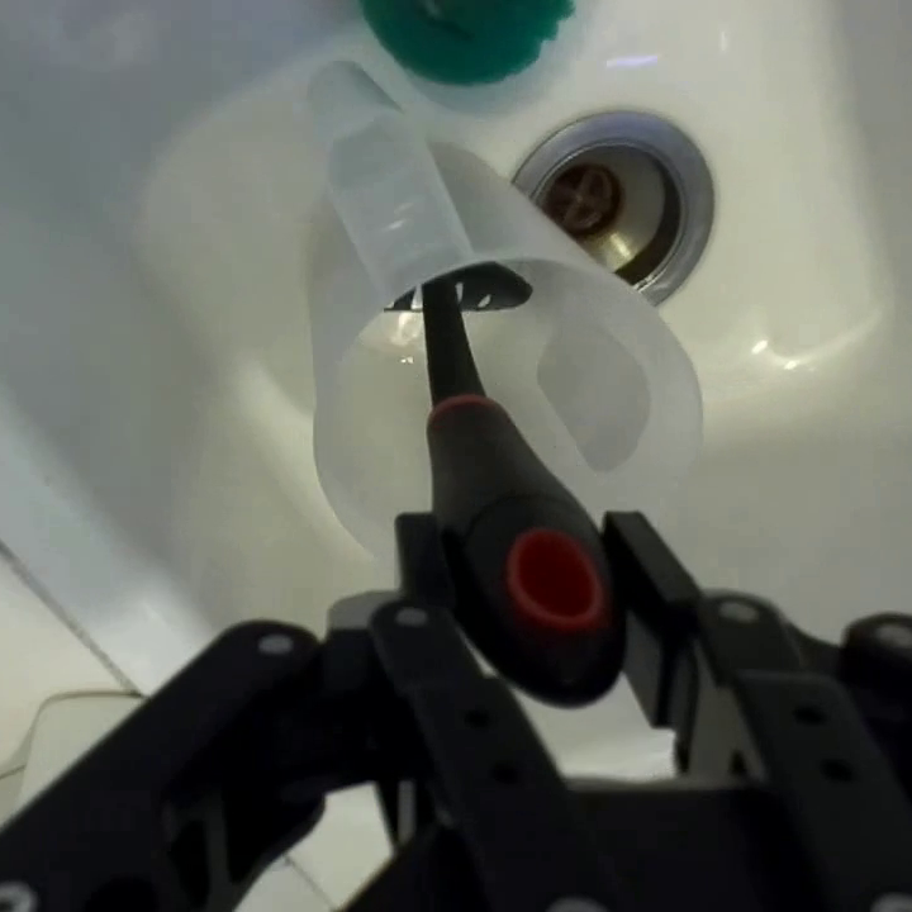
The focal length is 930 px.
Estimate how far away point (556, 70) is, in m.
0.436
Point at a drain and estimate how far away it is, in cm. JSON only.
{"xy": [614, 175], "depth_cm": 46.6}
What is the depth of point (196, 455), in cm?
42.9
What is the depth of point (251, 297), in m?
0.479
